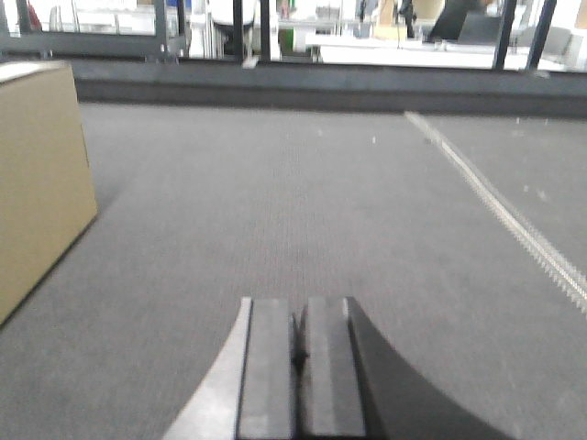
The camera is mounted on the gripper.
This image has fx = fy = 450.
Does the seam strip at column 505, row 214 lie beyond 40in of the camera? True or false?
False
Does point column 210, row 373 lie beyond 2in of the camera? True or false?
True
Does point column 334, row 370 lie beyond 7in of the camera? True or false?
False
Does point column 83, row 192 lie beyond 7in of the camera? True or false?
True
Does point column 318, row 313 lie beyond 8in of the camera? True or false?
False
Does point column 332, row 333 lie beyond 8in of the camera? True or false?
False
